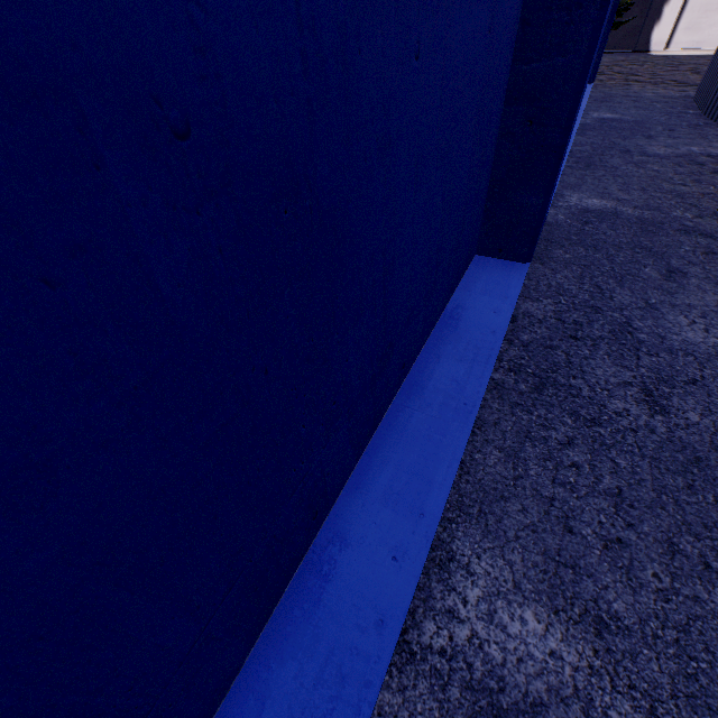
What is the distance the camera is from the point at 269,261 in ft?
2.80

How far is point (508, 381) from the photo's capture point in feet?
7.88

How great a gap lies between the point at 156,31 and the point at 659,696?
7.59 feet

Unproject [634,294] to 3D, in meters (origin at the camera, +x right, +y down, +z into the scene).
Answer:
(2.30, -0.54, 3.00)

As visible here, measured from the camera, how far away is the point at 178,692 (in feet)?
3.41

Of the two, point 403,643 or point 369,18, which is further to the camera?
point 403,643

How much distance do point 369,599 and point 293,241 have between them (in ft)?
4.83

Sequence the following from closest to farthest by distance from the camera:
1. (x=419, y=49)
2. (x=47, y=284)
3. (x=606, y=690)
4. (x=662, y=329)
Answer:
(x=47, y=284) → (x=419, y=49) → (x=606, y=690) → (x=662, y=329)

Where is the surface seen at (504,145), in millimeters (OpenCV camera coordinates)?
(1148, -1688, 2836)

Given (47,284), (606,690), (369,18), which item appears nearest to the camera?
(47,284)

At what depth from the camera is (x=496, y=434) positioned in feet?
6.95

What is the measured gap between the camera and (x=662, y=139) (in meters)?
5.93

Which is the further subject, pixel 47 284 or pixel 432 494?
pixel 432 494

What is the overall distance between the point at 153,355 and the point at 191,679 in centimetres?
107

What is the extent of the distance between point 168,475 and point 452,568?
4.58ft

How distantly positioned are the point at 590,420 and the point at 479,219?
191 cm

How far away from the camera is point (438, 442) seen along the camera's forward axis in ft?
6.73

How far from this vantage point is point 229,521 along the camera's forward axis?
1.02 metres

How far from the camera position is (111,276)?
542mm

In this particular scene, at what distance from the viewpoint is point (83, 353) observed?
1.77 ft

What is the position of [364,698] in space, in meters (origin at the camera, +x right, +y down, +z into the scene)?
(0.02, 1.24, 1.31)

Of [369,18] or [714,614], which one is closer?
[369,18]

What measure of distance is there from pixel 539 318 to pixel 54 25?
9.93 feet
